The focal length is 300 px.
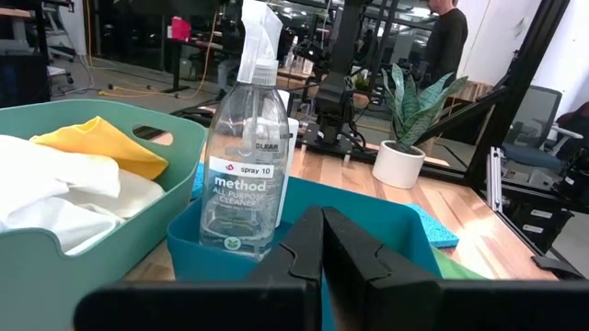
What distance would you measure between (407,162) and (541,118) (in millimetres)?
3270

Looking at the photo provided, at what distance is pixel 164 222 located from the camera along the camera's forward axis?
0.322m

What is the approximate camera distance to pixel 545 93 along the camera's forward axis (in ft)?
9.356

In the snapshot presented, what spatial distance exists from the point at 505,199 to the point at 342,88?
479mm

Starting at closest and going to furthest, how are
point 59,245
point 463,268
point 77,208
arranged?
point 59,245, point 77,208, point 463,268

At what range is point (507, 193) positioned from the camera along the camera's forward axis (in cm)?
71.3

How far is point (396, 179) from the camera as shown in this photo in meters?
0.633

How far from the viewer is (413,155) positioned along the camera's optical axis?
656 mm

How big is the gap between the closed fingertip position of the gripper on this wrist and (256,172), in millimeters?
158

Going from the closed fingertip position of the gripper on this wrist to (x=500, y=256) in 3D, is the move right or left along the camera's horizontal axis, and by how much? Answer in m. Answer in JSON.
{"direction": "right", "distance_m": 0.304}

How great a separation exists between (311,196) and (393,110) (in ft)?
1.085

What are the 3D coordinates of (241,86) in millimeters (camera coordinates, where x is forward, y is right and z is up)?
(247, -46, 68)

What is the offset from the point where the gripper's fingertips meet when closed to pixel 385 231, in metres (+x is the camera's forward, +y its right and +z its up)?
(0.297, 0.111, -0.066)

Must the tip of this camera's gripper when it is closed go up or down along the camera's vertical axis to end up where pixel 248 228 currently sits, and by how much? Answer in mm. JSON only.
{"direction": "down", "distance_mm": 37}

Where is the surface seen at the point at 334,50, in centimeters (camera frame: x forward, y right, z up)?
(66.1, 8.4, 26.4)

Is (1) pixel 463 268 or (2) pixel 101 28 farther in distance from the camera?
(2) pixel 101 28

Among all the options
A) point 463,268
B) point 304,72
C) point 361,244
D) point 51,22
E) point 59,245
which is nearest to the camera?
point 361,244

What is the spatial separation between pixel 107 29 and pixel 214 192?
5938mm

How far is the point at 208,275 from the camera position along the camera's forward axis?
26.4 centimetres

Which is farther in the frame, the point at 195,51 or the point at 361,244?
the point at 195,51

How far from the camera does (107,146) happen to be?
12.38 inches

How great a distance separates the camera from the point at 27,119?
32.1 centimetres

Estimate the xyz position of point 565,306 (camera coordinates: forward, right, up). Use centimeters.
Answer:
(3.5, 3.2, -1.7)

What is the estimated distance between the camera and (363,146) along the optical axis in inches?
30.51

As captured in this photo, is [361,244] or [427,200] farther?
[427,200]

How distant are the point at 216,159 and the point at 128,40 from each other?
5.756 meters

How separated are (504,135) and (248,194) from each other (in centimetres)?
67.0
